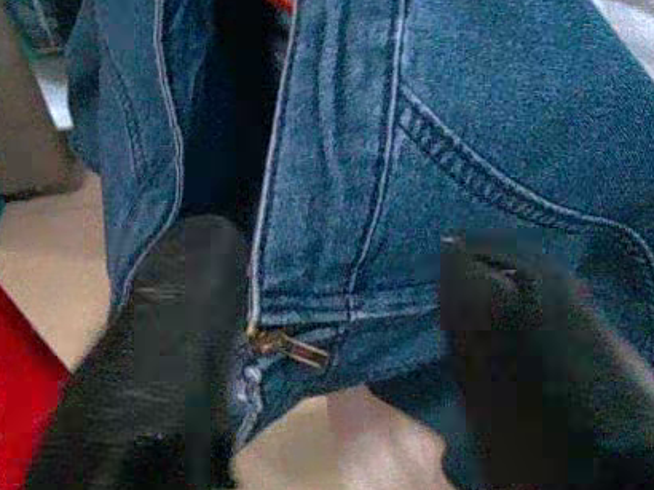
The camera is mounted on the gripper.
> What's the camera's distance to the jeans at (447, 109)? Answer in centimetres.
The camera is separated from the jeans at (447, 109) by 17.1 centimetres.
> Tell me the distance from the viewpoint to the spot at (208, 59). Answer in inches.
The spot at (208, 59) appears at a camera distance of 9.1 inches.
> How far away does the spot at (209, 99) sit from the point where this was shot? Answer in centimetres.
The spot at (209, 99) has a depth from the camera of 23.9 centimetres.
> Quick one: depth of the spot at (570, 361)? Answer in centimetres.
The depth of the spot at (570, 361) is 6.7 centimetres.
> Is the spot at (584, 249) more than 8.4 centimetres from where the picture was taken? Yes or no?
yes
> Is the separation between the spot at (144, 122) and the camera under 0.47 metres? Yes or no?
yes
